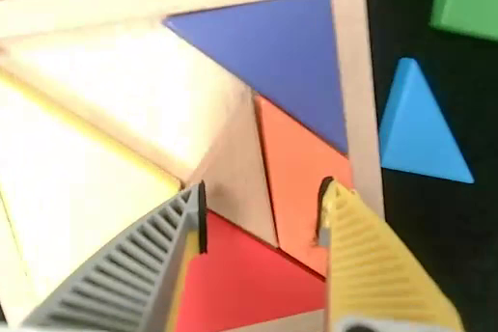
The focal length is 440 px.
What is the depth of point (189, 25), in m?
0.127
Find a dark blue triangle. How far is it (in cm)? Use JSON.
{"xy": [283, 50], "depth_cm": 13.1}
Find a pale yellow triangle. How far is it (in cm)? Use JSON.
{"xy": [57, 185], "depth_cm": 13.1}
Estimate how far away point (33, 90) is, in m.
0.127
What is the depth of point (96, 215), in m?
0.135
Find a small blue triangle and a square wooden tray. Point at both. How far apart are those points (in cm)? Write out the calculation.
Small blue triangle: at (413, 127), depth ≈ 14.0 cm
Square wooden tray: at (360, 79), depth ≈ 13.6 cm
Gap in the image plane ≈ 2.3 cm
Depth gap = 14.0 - 13.6 = 0.4 cm
Straight-line distance = √(gap in the image plane² + depth gap²) = √(2.3² + 0.4²) = 2.3 cm
